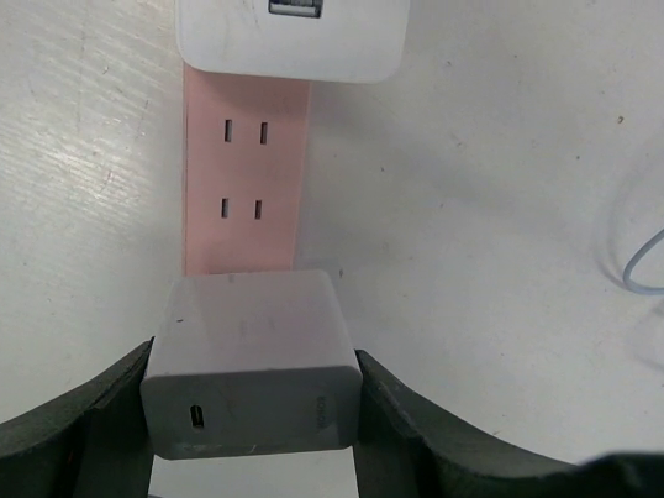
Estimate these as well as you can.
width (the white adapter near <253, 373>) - 0.050 m
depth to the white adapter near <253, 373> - 0.113 m
